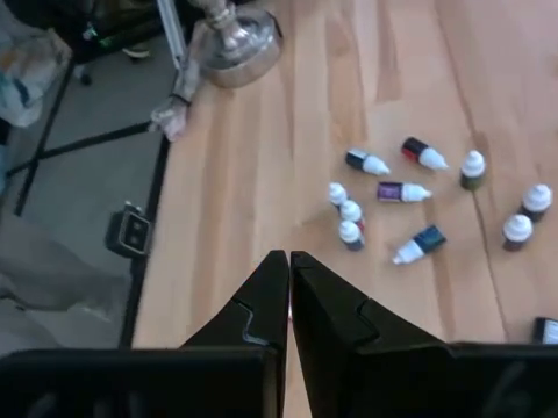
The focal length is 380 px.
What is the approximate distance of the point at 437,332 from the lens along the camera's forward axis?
0.320 meters

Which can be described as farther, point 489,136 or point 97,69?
point 97,69

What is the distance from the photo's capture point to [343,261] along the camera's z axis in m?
0.375

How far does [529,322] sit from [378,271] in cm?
12.0

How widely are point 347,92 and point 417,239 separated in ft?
0.709

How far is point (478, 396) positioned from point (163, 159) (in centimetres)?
53.6

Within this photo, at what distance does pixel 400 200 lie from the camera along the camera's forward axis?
371mm

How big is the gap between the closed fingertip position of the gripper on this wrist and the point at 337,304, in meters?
0.036

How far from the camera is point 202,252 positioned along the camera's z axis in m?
0.438

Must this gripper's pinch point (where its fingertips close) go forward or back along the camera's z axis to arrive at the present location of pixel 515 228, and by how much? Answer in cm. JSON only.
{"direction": "forward", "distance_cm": 19.0}

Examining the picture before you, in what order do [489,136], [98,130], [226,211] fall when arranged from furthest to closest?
[98,130], [226,211], [489,136]

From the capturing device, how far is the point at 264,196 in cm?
44.2

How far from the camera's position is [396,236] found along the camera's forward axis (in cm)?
36.8

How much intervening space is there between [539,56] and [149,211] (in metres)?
0.479

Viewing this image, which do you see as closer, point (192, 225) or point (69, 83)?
point (192, 225)

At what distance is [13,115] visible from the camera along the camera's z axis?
7.694 ft

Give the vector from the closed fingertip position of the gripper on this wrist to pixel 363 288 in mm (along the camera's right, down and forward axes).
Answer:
(73, 56, 247)

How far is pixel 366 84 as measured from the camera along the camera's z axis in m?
0.463

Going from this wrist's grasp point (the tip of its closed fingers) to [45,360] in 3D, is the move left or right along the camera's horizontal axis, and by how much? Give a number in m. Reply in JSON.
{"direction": "left", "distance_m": 0.026}

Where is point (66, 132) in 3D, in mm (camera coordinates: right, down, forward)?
(-1289, -463, 2213)

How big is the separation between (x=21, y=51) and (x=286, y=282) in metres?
3.135

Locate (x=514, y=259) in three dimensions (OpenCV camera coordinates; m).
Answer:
(0.195, 0.042, 0.325)

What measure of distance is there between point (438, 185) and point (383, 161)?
6.1 centimetres

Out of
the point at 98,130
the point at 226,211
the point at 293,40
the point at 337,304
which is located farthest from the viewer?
the point at 98,130

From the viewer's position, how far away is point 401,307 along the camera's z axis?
33.8 centimetres

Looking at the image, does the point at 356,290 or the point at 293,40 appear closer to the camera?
the point at 356,290

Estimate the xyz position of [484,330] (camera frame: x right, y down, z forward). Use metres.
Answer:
(0.163, 0.097, 0.309)
